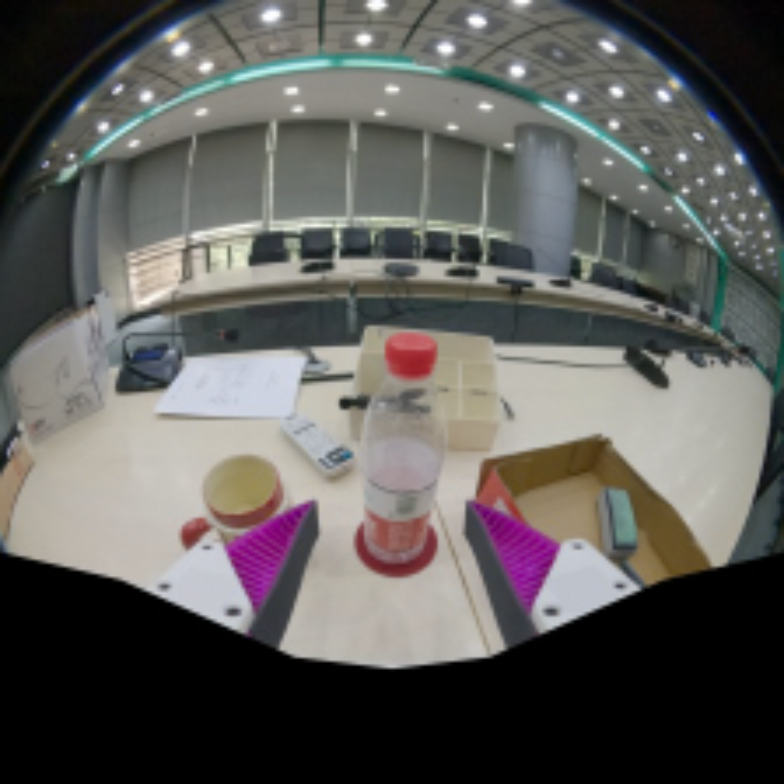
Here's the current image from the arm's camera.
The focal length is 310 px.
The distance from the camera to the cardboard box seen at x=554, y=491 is 36.6 cm.
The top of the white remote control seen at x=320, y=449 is 2.9 cm above the work surface.
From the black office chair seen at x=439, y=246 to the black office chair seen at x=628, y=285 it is 308.4 cm.
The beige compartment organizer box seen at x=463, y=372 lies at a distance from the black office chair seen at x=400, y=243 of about 444.3 cm.
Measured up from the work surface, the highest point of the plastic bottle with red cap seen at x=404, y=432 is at 23.1 cm.
